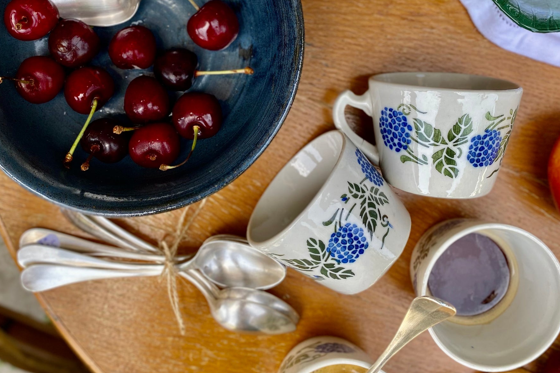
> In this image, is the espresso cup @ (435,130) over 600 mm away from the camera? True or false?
False
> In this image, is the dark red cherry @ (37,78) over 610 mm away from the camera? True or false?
False
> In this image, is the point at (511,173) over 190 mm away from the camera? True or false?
True
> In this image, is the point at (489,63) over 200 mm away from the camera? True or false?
True
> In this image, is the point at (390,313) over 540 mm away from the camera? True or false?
False
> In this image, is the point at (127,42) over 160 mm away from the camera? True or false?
True
